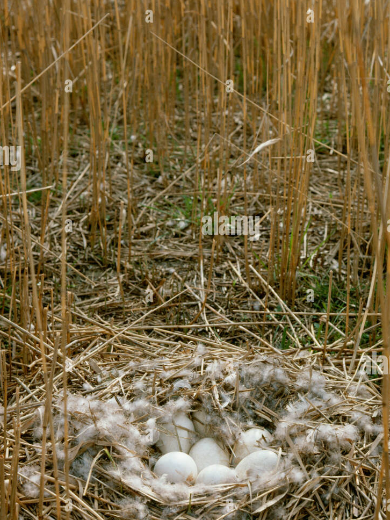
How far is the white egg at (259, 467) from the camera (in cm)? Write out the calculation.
Opposite edges: (235, 473), (278, 455)
Actual size ≈ 8.8 cm
Size in the image = √((278 - 235)² + (473 - 455)²) = 47 px
Focal length ≈ 640 px
Distance = focal length × actual size / size in the image = 640 × 8.8 / 47 = 119.8 cm
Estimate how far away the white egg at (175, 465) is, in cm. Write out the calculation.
Opposite edges: (153, 468), (197, 468)
Actual size ≈ 8.2 cm
Size in the image = 197 - 153 = 44 px
Distance = focal length × actual size / size in the image = 640 × 8.2 / 44 = 119.3 cm
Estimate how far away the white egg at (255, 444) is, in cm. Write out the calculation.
Opposite edges: (233, 459), (272, 438)
Actual size ≈ 8.9 cm
Size in the image = √((272 - 233)² + (459 - 438)²) = 44 px
Distance = focal length × actual size / size in the image = 640 × 8.9 / 44 = 129.5 cm
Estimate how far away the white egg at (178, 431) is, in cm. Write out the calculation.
Opposite edges: (183, 413), (183, 452)
Actual size ≈ 8.2 cm
Size in the image = 452 - 413 = 39 px
Distance = focal length × actual size / size in the image = 640 × 8.2 / 39 = 134.6 cm
